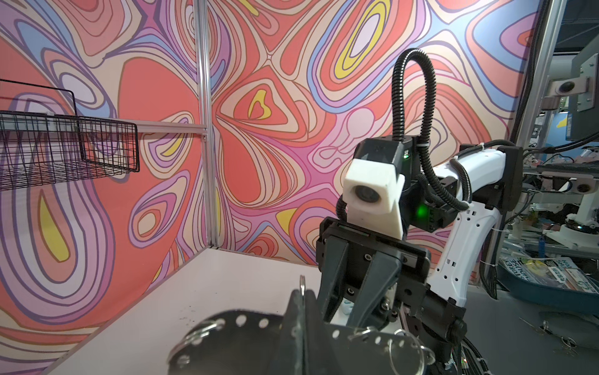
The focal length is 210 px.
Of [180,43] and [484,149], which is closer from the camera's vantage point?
[484,149]

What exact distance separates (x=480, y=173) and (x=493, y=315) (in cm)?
47.8

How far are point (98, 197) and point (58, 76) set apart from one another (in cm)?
25.2

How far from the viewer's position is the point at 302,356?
6.4 cm

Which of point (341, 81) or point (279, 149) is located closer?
point (341, 81)

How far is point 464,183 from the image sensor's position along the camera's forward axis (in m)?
0.33

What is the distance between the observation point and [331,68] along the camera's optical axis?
0.69 meters

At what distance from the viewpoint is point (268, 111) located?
0.77 meters

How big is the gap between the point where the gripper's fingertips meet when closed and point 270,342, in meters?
0.02

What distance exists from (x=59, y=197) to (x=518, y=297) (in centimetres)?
123.5

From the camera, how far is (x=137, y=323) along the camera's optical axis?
52.1 cm

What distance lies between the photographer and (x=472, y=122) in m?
0.63

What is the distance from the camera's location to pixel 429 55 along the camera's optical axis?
0.62m

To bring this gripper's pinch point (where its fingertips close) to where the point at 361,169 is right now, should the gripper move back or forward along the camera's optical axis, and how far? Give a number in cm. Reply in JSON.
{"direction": "forward", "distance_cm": 5.6}

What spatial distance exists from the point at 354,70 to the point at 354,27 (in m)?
0.12

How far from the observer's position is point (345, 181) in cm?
15.5

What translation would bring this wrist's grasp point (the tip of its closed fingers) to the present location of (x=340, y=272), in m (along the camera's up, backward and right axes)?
(-0.021, -0.089, 0.035)

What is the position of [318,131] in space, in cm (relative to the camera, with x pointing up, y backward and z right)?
(17.3, -73.9, 6.0)

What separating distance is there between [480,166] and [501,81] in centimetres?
42.5

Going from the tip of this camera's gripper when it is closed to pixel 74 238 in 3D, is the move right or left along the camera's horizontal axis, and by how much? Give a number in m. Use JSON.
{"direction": "left", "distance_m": 0.515}

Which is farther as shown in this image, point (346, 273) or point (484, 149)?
point (484, 149)

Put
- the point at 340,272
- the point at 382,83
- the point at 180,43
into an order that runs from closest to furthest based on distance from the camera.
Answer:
the point at 340,272
the point at 382,83
the point at 180,43

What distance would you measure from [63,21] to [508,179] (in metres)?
0.93

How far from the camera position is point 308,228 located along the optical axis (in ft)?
2.70

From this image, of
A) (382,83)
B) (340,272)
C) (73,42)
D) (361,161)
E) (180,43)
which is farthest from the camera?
(180,43)

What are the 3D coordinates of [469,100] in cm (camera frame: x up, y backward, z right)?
(23.3, -62.1, 49.8)

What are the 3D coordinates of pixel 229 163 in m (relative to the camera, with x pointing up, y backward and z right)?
(0.077, -0.853, -0.295)
